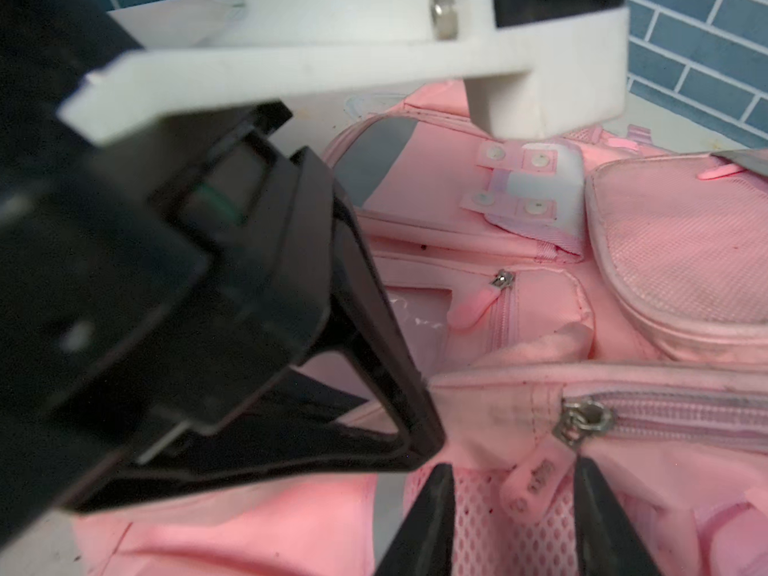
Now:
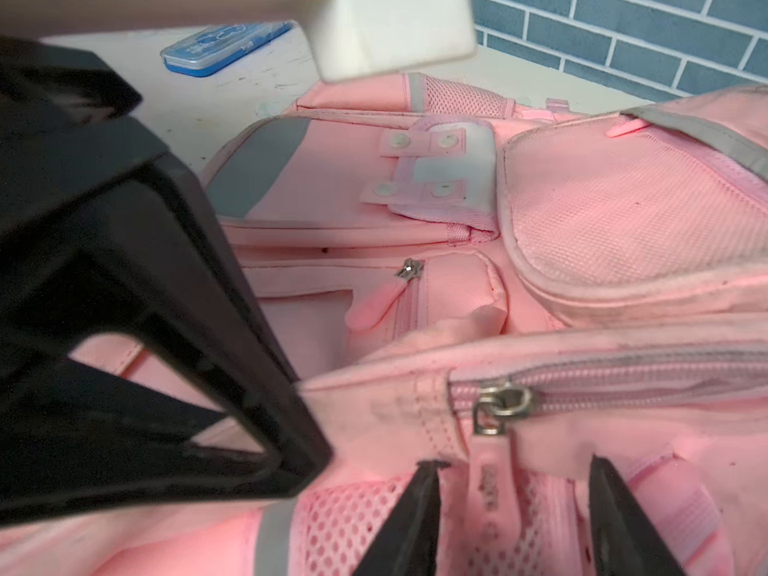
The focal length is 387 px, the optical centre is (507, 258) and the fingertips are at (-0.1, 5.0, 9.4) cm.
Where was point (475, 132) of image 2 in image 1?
[566, 155]
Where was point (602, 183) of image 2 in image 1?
[697, 222]
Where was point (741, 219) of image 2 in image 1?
out of view
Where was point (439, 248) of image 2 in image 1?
[528, 262]
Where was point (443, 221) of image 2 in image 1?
[534, 238]
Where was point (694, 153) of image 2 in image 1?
out of view
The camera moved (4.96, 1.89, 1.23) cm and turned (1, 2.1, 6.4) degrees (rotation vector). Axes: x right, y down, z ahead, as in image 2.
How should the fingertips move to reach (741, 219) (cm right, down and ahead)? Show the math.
In image 1: out of view, so can't triangulate
Depth ≈ 15.7 cm
Right of the camera = (x - centre x) · depth / focal length = (741 - 507) · 15.7 / 387 = 9.5 cm
Down from the camera = (y - centre y) · depth / focal length = (219 - 258) · 15.7 / 387 = -1.6 cm
Offset = (right, down, depth) - fingertips = (9.5, -1.6, 15.7) - (-0.1, 5.0, 9.4) = (9.6, -6.6, 6.3) cm
Between the fingers? no
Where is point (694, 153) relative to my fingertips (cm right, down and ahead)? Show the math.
In image 1: out of view, so can't triangulate
Depth ≈ 19.0 cm
Right of the camera ≈ 9.2 cm
Down from the camera ≈ -4.8 cm
Offset = (right, down, depth) - fingertips = (9.2, -4.8, 19.0) - (-0.1, 5.0, 9.4) = (9.3, -9.8, 9.6) cm
Between the fingers? no
